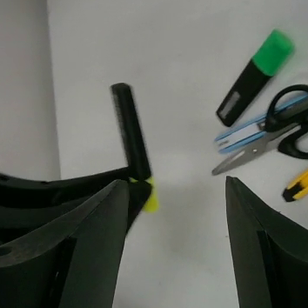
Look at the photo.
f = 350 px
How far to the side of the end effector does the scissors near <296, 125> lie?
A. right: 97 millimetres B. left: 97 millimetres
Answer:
A
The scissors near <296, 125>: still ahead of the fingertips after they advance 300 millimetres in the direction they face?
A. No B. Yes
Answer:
A
